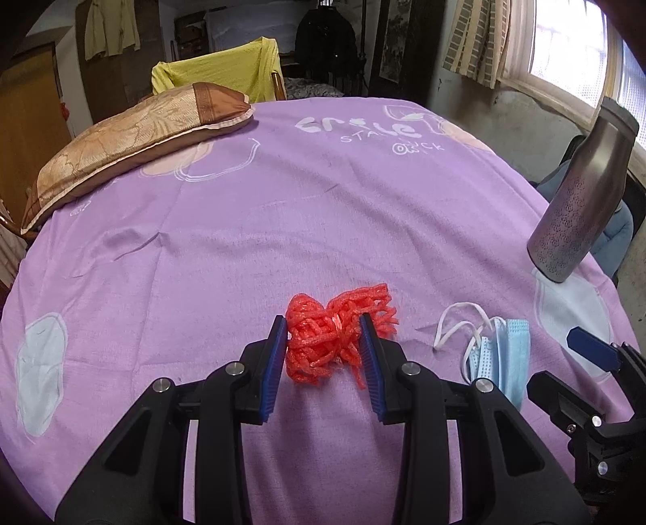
Prompt: Which is further into the scene, the spot at pixel <244, 64> or the spot at pixel <491, 148>?
Response: the spot at pixel <491, 148>

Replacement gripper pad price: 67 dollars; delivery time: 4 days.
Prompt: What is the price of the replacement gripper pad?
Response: The replacement gripper pad costs 67 dollars.

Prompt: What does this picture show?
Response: It shows black gripper jaws around a tangled red bundle on a purple cloth, with a pillow, a bottle and a face mask nearby.

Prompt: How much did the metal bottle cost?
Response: The photo doesn't show what the bottle cost, so I can't tell.

Prompt: Which is the more faraway one, the brown-gold pillow located at <129, 149> or the spot at pixel <488, 109>?
Response: the spot at pixel <488, 109>

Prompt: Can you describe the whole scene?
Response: A purple cloth covers a broad surface in a room, with a brown and gold pillow, a metallic bottle, a blue face mask and a tangled red bundle on it. Black gripper jaws reach in from the bottom, on either side of the red bundle. Behind are a yellow cloth draped over a chair, a bright window and some hanging items.

Prompt: How much distance separates the camera from the purple bedsheet located at <283, 226>? Roughly is fine.
Response: 23 cm

